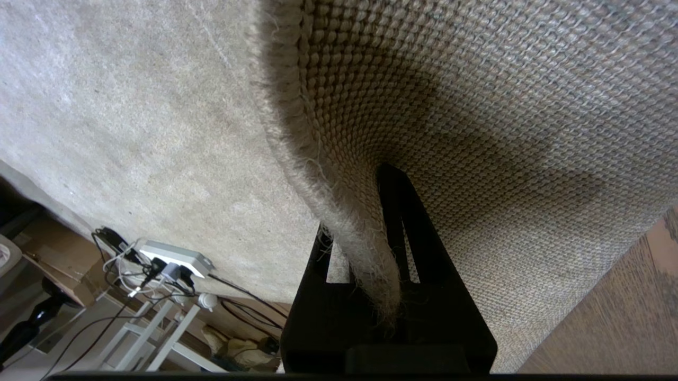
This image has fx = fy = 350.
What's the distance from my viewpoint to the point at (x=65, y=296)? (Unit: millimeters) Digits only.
1331
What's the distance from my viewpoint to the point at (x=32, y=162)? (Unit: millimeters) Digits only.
751
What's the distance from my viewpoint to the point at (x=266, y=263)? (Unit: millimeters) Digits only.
608
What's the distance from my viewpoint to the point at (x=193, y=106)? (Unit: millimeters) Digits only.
356
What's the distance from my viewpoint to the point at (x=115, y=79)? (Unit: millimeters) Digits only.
378
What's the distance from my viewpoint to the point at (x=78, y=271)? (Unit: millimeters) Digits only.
1082
